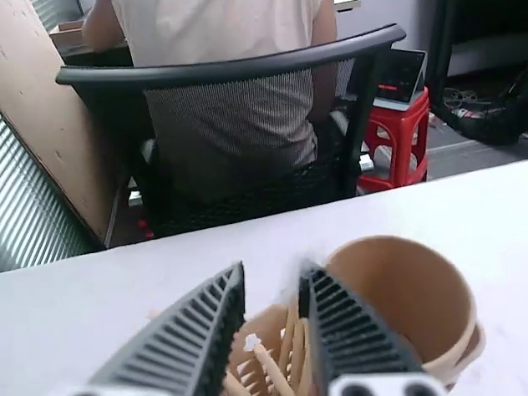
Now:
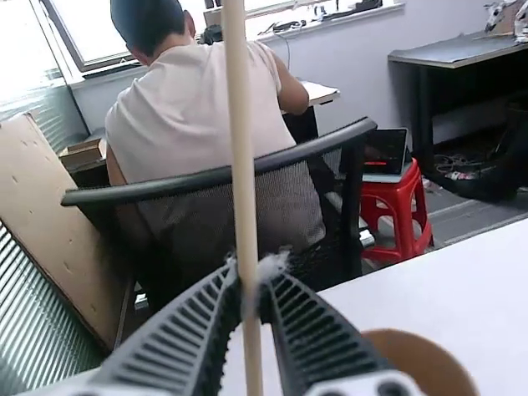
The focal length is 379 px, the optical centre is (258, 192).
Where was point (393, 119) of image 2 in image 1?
[411, 42]
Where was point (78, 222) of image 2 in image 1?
[70, 111]
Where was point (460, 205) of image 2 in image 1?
[460, 145]
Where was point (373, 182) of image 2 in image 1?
[380, 107]
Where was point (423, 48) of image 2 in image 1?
out of view
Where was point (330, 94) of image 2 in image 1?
[350, 1]
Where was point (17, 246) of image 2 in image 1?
[8, 128]
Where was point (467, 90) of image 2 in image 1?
[495, 21]
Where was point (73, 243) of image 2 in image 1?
[65, 132]
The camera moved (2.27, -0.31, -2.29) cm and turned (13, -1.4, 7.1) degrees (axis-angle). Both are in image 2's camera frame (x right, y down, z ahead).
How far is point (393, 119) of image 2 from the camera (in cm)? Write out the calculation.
Match in image 1: (411, 42)
Lens distortion: small
Without the rotation = (411, 42) rotated by (-13, 1.4, -7.1) degrees = (398, 117)
Disparity in x = 398 - 393 = 5 px, too small to triangulate
Depth by eye ≈ 245.3 cm
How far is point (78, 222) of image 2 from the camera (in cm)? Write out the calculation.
Match in image 1: (70, 111)
Lens distortion: small
Without the rotation = (70, 111) rotated by (-13, 1.4, -7.1) degrees = (81, 221)
Disparity in x = 81 - 78 = 3 px, too small to triangulate
Depth by eye ≈ 137.8 cm
